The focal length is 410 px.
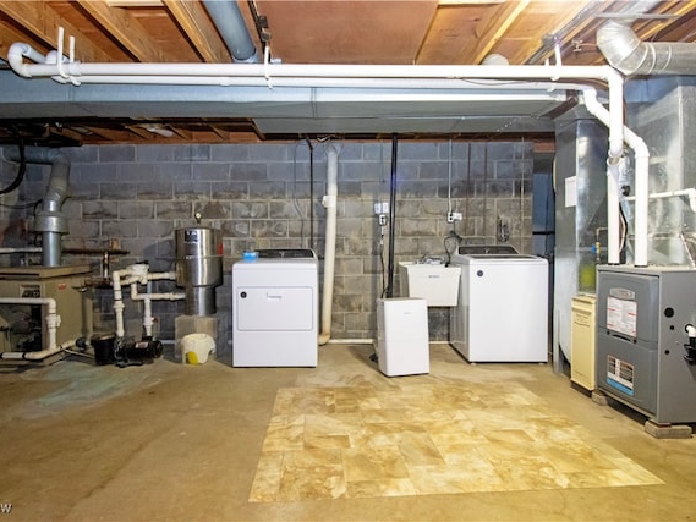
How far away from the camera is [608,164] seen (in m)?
2.65

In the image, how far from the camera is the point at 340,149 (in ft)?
13.7

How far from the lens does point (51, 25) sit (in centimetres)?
218

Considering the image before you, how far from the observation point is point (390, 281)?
385cm

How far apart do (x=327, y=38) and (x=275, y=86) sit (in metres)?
0.43

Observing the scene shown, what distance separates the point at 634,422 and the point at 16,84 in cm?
426

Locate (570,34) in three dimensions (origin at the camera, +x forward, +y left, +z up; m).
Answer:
(2.30, -1.23, 1.25)

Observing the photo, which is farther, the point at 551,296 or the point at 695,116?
the point at 551,296

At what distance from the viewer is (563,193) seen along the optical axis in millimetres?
3265

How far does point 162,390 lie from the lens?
9.44 ft

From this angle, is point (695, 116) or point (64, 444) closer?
point (64, 444)

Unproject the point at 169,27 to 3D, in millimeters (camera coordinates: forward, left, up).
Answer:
(2325, 1029, 1344)

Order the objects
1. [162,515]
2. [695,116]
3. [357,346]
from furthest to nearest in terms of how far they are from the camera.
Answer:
[357,346] → [695,116] → [162,515]

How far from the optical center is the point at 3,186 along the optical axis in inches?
155

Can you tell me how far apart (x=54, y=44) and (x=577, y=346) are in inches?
149

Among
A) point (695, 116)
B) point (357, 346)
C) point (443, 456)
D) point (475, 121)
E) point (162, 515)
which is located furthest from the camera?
point (357, 346)

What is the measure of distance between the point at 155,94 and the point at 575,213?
3.03 meters

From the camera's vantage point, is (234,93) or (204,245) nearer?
(234,93)

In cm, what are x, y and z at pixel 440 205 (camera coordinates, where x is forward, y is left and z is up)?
(425, -95, 57)

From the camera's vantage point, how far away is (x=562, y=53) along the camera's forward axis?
265 cm

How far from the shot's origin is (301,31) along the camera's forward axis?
224 cm

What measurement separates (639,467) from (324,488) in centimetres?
143

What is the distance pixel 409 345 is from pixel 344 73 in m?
1.96
